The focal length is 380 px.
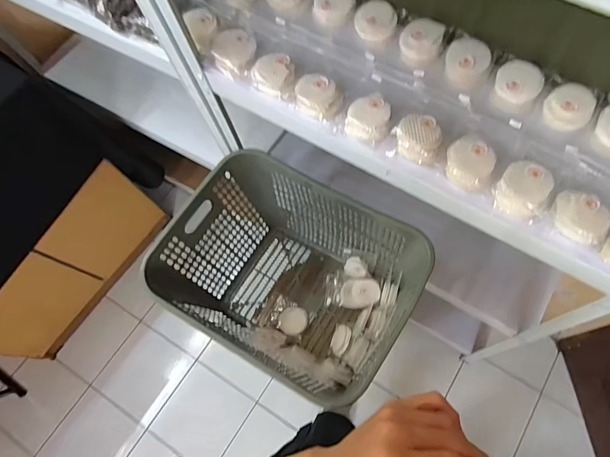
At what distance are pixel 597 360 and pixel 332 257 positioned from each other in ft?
3.140

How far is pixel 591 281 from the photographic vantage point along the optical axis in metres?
0.571

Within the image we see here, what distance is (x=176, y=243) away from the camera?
3.113 ft

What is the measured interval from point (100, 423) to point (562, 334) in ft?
6.256

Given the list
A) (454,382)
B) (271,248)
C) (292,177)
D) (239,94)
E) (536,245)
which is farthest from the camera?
(454,382)

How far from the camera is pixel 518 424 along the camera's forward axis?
1310 millimetres

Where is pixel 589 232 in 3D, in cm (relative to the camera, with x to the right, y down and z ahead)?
(42.3, 0.6, 52.3)

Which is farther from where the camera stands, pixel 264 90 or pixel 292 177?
pixel 292 177

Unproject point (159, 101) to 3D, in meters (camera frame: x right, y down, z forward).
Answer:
(-0.519, -0.452, 1.497)

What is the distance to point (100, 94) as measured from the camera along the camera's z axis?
1.434m

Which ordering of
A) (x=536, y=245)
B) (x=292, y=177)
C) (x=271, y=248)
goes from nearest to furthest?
(x=536, y=245), (x=292, y=177), (x=271, y=248)

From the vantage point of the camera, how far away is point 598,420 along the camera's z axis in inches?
45.95

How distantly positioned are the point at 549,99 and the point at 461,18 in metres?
0.224

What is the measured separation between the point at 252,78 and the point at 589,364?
1.379 meters

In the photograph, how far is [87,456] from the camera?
5.241 ft

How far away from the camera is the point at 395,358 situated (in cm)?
149.5

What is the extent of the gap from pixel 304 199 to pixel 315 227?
0.114 meters

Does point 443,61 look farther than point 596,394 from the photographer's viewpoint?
No

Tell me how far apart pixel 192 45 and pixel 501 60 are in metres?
0.577

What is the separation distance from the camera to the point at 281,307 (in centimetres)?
113.7

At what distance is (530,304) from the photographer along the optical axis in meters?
0.893

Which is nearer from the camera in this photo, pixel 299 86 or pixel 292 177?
pixel 299 86

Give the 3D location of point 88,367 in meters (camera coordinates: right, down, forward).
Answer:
(-0.913, 0.600, 1.688)
